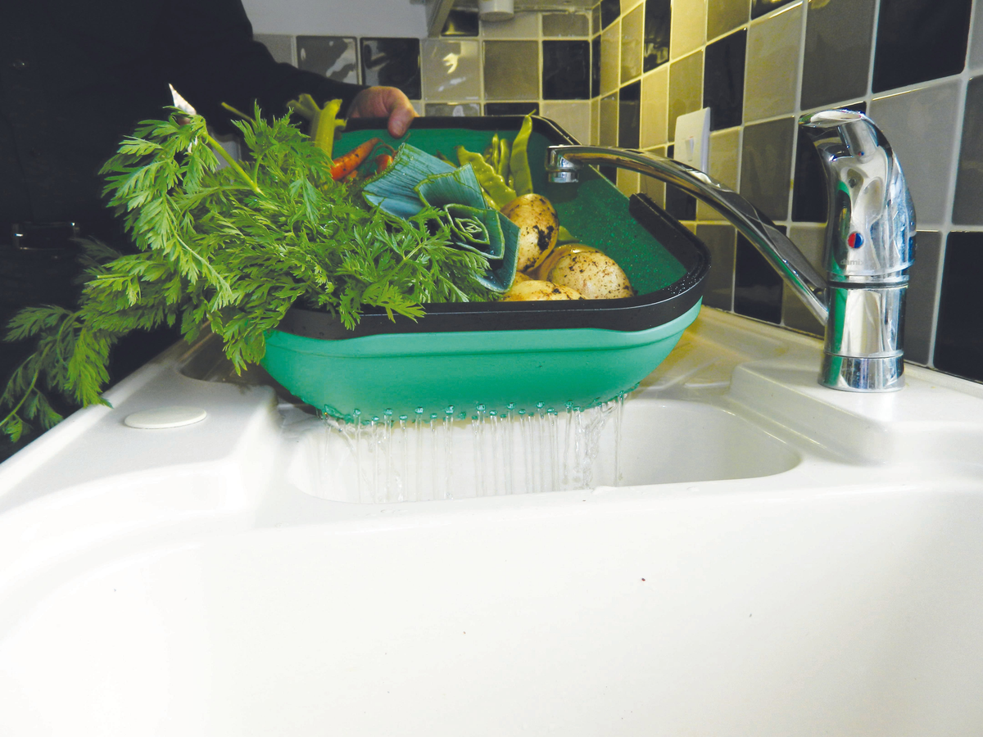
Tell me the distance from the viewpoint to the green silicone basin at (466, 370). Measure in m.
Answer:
Approximately 0.474m
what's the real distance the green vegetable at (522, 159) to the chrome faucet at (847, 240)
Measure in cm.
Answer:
Approximately 37.4cm
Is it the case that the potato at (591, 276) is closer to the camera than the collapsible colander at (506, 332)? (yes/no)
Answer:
No
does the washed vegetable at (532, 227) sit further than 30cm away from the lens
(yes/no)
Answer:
Yes
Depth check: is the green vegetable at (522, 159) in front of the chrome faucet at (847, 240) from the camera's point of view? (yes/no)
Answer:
No
